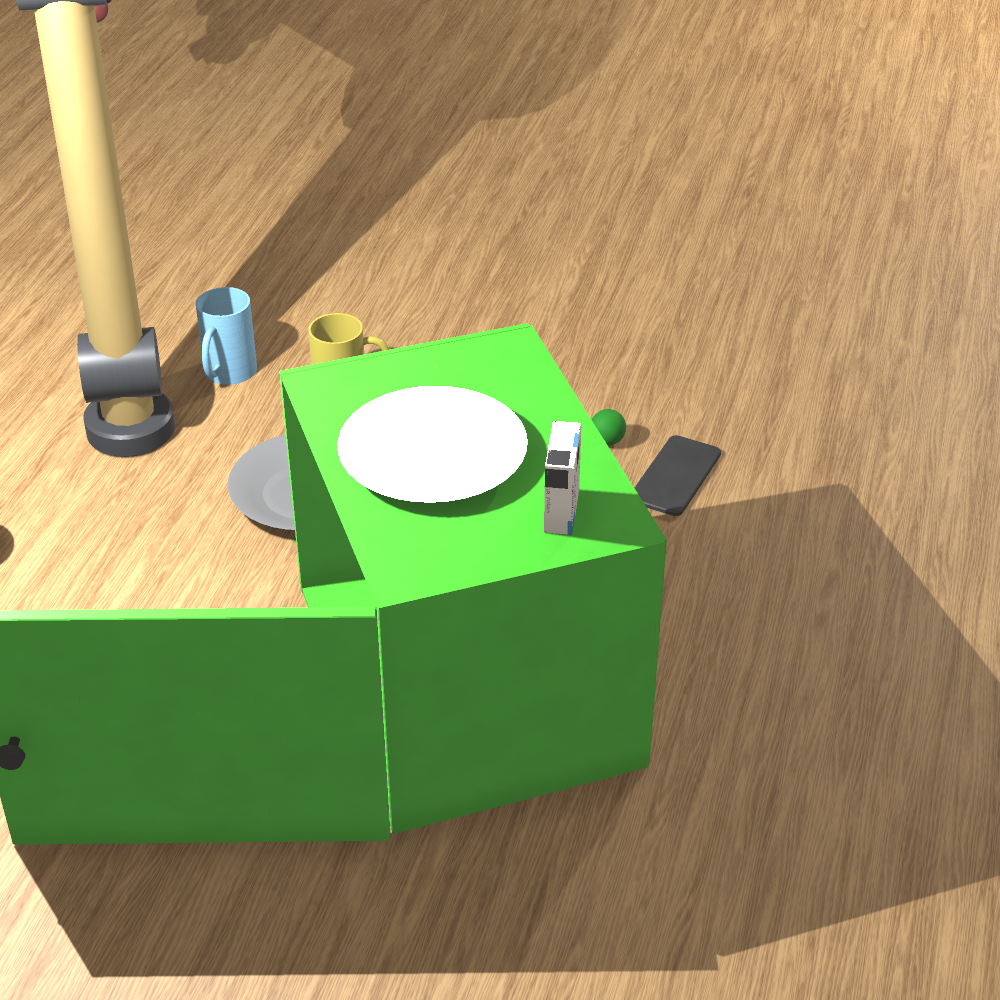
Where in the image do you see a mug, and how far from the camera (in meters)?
[226, 335], 2.399 meters

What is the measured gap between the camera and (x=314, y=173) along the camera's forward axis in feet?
9.50

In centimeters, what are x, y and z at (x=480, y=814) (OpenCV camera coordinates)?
(-2.0, 32.7, 186.4)

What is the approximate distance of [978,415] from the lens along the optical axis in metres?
2.39

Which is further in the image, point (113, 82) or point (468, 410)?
point (113, 82)

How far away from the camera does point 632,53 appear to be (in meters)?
3.23

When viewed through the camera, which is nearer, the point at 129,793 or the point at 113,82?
the point at 129,793

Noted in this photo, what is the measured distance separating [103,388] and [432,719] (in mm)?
760

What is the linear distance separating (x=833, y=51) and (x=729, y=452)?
3.974ft

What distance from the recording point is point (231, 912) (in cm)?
176.8

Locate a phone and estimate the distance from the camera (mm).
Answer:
[676,474], 2285 mm

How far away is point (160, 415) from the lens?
2338 mm

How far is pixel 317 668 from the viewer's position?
1.67 meters

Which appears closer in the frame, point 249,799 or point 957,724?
point 249,799

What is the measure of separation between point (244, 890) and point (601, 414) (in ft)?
2.71

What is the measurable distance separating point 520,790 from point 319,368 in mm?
499

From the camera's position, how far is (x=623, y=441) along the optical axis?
2.35 meters

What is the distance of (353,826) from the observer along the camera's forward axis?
1.82 meters

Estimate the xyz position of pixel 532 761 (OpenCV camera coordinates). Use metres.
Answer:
(0.033, 0.269, 1.845)
